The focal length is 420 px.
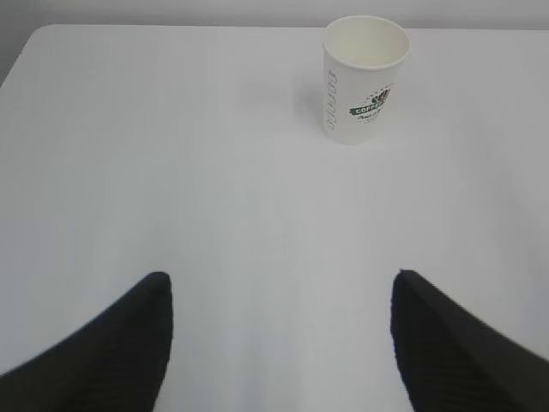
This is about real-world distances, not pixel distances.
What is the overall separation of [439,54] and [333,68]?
10.52 inches

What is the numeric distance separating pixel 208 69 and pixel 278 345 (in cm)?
37.3

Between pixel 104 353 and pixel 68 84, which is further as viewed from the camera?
pixel 68 84

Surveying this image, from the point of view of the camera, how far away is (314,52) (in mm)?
591

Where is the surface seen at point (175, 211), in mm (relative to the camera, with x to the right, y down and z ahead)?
(-98, 19, 419)

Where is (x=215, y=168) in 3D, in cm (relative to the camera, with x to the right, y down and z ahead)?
(-6.4, -2.6, 45.6)

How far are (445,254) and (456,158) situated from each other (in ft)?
0.430

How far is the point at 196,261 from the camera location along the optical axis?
15.15 inches

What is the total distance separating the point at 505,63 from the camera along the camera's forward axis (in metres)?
0.584

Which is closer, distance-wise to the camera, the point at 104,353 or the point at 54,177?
the point at 104,353

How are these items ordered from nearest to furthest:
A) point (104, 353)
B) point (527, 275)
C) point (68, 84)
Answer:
point (104, 353) < point (527, 275) < point (68, 84)

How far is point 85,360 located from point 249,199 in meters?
0.358

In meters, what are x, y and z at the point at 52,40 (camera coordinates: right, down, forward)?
(-0.307, -0.210, 0.590)

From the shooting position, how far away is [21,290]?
1.191 feet

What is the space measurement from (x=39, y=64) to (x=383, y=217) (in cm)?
47.8

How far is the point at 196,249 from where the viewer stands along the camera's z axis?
15.48 inches

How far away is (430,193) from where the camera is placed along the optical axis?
442mm

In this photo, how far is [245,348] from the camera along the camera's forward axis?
33.8 centimetres

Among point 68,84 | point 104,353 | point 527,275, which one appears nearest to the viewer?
point 104,353

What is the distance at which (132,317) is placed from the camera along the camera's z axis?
9.0 cm

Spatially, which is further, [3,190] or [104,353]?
[3,190]

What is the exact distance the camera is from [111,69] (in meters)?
0.554

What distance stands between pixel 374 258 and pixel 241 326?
13.7cm
